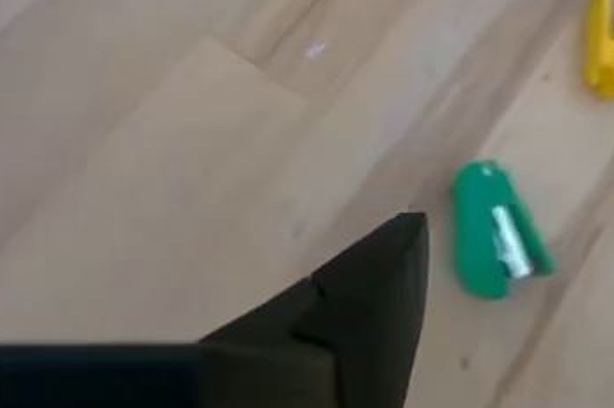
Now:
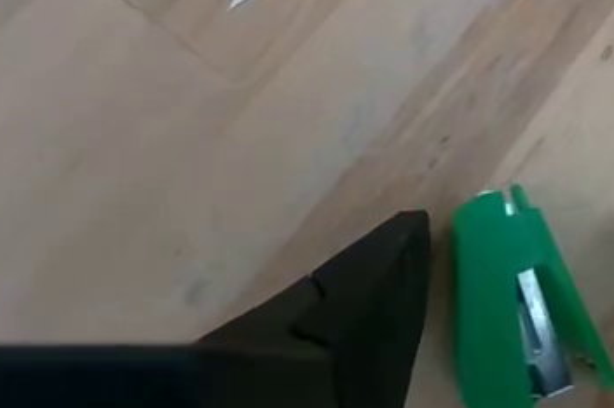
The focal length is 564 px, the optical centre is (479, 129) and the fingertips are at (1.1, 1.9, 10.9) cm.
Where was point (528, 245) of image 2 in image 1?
[502, 194]
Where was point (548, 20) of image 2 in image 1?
[509, 55]
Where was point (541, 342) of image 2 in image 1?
[508, 248]
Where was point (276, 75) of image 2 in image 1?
[339, 98]
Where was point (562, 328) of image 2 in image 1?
[523, 241]
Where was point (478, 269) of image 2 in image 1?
[470, 207]
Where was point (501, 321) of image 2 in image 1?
[482, 235]
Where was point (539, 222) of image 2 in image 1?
[508, 180]
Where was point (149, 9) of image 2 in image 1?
[257, 60]
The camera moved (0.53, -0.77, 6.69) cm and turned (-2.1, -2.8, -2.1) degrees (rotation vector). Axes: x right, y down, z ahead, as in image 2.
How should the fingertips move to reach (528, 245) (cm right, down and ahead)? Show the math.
Match in image 1: (502, 194)
Lens distortion: small
Without the rotation = (502, 194) rotated by (2.1, 2.8, 2.1) degrees = (528, 175)
Shift in y = 175 - 245 = -70 px
Pixels from centre = 175 - 129 = 46 px
Depth = (focal length * move down - pixels from centre * move ahead) / shift = (564 * (-0.77) - 46 * 6.69) / (-70) = (-434.28 - 307.74) / (-70) = -742.02 / (-70) = 10.6 cm
Right of the camera = (x - centre x) * depth / focal length = (528 - 479) * 10.6 / 564 = 0.9 cm
Down from the camera = (y - centre y) * depth / focal length = (245 - 129) * 10.6 / 564 = 2.2 cm
From the fingertips = (right, down, depth) - fingertips = (0.9, 2.2, 10.6) - (1.1, 1.9, 10.9) = (-0.2, 0.3, -0.3) cm
Would closing now pinch that exact spot? yes
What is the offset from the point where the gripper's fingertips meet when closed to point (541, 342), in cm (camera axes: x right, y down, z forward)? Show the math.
Match in image 1: (508, 248)
Lens distortion: small
Without the rotation = (508, 248) rotated by (2.1, 2.8, 2.1) degrees = (531, 228)
Shift in y = 228 - 342 = -114 px
Pixels from centre = 228 - 129 = 99 px
Depth = (focal length * move down - pixels from centre * move ahead) / shift = (564 * (-0.77) - 99 * 6.69) / (-114) = (-434.28 - 662.31) / (-114) = -1096.59 / (-114) = 9.6 cm
Right of the camera = (x - centre x) * depth / focal length = (541 - 479) * 9.6 / 564 = 1.1 cm
Down from the camera = (y - centre y) * depth / focal length = (342 - 129) * 9.6 / 564 = 3.6 cm
From the fingertips = (right, down, depth) - fingertips = (1.1, 3.6, 9.6) - (1.1, 1.9, 10.9) = (0.0, 1.7, -1.3) cm
Would closing now pinch that exact spot? maybe
